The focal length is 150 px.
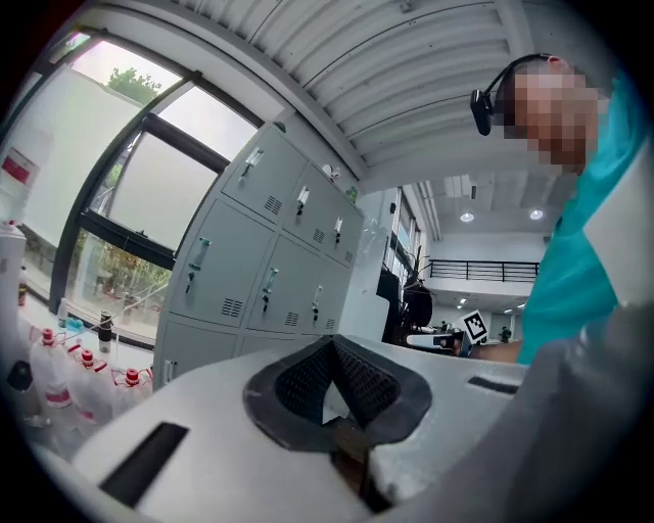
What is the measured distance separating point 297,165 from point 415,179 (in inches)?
55.64

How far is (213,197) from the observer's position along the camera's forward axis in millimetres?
461

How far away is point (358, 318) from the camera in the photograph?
91.9cm

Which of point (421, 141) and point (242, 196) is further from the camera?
point (421, 141)

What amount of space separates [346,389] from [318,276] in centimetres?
75.2

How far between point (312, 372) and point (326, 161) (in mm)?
1812

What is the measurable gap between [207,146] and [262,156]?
2.806 feet

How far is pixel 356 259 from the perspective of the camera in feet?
3.653

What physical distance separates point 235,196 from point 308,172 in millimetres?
412

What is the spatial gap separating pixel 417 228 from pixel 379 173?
433.3 centimetres

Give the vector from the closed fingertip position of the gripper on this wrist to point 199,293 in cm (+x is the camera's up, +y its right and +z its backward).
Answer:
(-7.0, -44.1, -32.0)

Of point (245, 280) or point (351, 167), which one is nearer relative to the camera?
point (245, 280)

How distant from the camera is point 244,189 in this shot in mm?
543

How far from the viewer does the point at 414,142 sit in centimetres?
132.0

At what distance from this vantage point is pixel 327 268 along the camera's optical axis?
2.887 ft

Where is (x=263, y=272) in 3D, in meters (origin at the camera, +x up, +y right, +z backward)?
(-0.062, -0.268, -0.613)

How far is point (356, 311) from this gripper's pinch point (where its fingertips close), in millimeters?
873

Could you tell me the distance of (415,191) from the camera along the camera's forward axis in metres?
3.843

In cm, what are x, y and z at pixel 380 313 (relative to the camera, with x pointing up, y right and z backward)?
(-43.6, 41.4, -113.1)

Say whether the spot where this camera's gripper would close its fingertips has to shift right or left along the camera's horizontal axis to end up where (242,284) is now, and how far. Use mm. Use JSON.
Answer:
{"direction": "left", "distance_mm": 336}

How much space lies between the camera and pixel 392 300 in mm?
1553

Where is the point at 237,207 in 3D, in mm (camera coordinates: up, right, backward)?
(191, -345, -529)

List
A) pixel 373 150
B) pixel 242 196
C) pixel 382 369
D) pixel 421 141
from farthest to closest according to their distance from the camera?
pixel 373 150 → pixel 421 141 → pixel 242 196 → pixel 382 369

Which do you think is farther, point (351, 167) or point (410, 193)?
point (410, 193)

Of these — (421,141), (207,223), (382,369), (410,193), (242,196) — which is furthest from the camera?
(410,193)

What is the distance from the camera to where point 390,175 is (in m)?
1.585

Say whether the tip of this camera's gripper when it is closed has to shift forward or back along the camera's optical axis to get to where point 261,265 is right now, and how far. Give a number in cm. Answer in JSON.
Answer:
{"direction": "forward", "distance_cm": 49.7}
